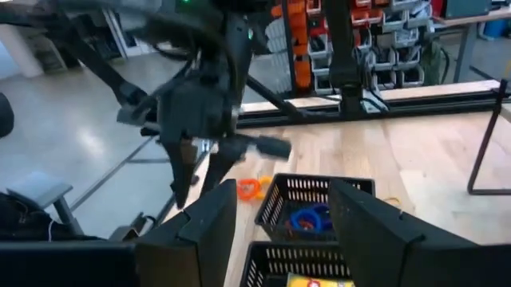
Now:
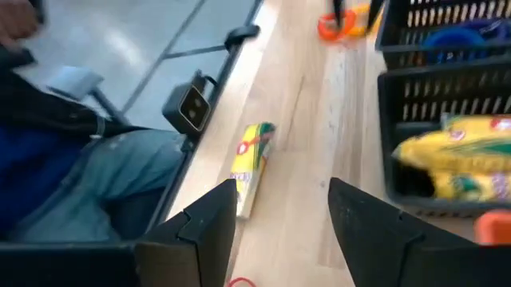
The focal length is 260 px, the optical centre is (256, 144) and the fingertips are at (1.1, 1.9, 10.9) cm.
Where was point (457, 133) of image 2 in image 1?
out of view
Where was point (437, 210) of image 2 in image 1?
out of view
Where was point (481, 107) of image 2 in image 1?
[318, 269]
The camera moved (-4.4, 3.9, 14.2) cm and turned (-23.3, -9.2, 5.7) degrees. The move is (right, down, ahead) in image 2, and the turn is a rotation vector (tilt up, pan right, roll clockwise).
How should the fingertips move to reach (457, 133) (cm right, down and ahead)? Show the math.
In image 1: out of view, so can't triangulate
Depth ≈ 16.6 cm
Right of the camera ≈ 13.0 cm
Down from the camera ≈ -0.7 cm
From the fingertips = (right, down, depth) - fingertips = (13.0, -0.7, 16.6) - (1.1, 1.9, 10.9) = (11.9, -2.6, 5.7) cm
Would closing now pinch that exact spot? no
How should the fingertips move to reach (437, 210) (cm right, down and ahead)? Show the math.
In image 1: out of view, so can't triangulate
Depth ≈ 14.3 cm
Right of the camera ≈ 10.1 cm
Down from the camera ≈ 3.7 cm
From the fingertips = (right, down, depth) - fingertips = (10.1, 3.7, 14.3) - (1.1, 1.9, 10.9) = (9.0, 1.8, 3.4) cm
Would closing now pinch that exact spot? no
